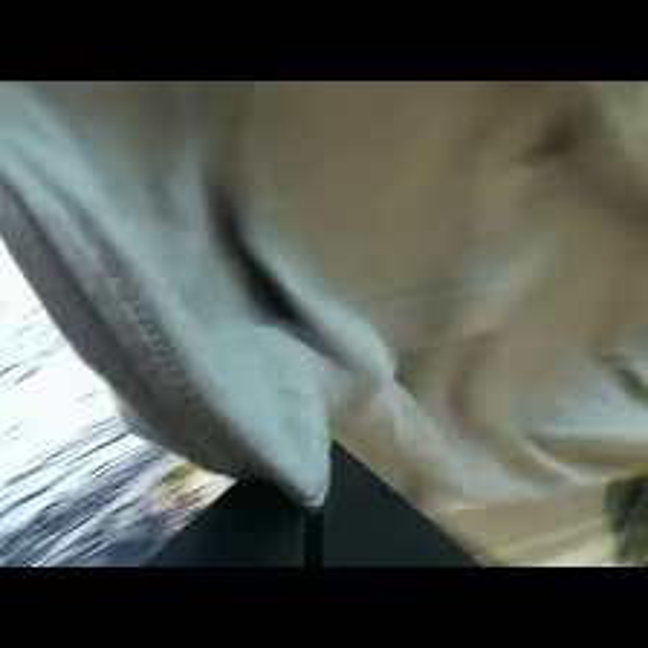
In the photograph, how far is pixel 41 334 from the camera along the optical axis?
0.737ft

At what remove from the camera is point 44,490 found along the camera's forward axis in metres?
0.242

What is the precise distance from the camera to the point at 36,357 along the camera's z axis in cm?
22.5

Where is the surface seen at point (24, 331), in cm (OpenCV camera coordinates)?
(-8.8, -0.1, 22.1)

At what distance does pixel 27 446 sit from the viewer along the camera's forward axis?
23.4 cm

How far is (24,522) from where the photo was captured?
0.241m

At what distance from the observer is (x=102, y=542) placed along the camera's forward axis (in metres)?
0.261

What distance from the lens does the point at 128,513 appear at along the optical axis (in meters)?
0.266

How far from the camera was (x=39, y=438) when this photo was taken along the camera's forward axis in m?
0.235

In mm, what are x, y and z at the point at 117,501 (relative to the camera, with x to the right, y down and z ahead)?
(-69, 63, 261)

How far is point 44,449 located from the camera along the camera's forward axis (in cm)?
23.8

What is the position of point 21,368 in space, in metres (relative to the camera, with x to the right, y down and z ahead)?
(-0.090, 0.011, 0.224)
